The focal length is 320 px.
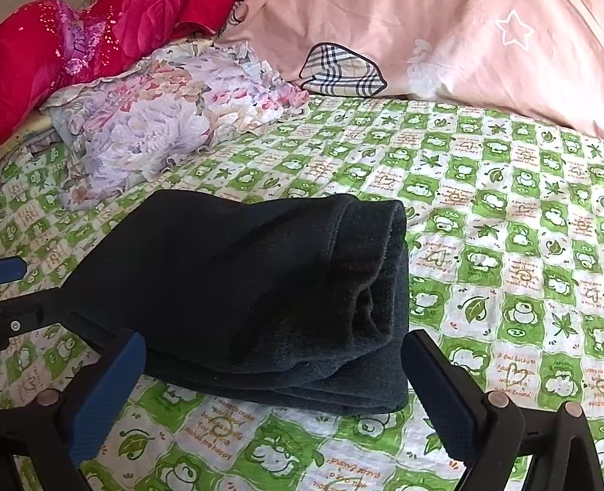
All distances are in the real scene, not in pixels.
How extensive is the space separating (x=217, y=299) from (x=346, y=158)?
290 mm

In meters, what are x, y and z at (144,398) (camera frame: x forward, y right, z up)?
(0.184, -0.109, -0.109)

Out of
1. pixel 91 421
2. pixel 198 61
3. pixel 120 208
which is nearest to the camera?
pixel 91 421

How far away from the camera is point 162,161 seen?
0.47 meters

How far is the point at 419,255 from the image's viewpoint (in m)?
0.27

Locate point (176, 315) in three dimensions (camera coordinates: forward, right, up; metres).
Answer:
(0.170, -0.073, -0.041)

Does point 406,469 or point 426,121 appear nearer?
point 406,469

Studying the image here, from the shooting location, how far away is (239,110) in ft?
1.70

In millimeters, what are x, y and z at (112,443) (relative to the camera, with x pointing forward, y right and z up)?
(153, -125, -136)

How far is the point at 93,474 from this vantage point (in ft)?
0.43

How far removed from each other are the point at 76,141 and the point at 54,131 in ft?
0.27

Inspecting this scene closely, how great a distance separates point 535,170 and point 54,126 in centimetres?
75.7

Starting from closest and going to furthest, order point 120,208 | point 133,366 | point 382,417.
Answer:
point 133,366
point 382,417
point 120,208

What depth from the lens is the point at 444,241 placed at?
0.27 m

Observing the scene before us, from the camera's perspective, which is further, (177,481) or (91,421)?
(177,481)

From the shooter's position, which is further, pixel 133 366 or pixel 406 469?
pixel 406 469

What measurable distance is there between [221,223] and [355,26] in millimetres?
458

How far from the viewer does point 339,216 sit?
18.4 centimetres

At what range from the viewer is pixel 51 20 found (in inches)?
11.28

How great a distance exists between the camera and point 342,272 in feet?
0.53

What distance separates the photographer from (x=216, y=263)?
0.605 ft

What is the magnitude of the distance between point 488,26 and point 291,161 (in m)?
0.37

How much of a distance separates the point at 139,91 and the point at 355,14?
401mm
